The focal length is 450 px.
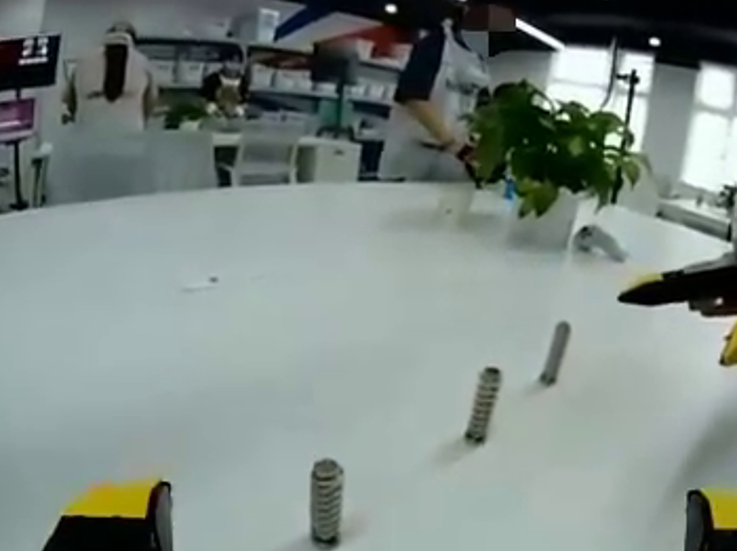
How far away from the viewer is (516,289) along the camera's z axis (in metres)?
0.595

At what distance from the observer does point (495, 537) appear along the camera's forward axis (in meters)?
0.209

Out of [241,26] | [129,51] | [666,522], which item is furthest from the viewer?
[241,26]

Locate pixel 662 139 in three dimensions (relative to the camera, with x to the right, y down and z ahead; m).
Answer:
(3.344, -1.635, 4.195)

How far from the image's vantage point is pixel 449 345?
42.5cm

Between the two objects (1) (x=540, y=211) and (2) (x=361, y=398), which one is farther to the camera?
(1) (x=540, y=211)

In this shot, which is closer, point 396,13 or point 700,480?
point 700,480

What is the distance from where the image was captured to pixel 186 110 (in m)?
3.169

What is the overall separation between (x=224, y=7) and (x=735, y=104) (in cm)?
591.4

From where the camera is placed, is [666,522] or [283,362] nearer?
[666,522]

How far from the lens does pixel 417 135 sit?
5.033 ft

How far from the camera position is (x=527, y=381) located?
370mm

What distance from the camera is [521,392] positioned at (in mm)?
353

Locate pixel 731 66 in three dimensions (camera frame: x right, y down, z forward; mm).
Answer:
(3994, -2489, 3397)

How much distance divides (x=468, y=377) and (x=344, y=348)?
115 millimetres

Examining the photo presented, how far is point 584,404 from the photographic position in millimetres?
335

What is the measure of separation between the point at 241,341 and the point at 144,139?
858mm

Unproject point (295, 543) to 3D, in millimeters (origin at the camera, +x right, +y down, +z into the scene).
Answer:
(-43, 138, 201)

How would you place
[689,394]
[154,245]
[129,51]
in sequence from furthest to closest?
[129,51], [154,245], [689,394]

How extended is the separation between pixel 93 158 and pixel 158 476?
38.25 inches

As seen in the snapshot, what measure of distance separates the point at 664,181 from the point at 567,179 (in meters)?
4.447

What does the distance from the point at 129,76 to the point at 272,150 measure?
4.053ft

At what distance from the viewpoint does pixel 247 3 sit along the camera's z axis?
447.0cm
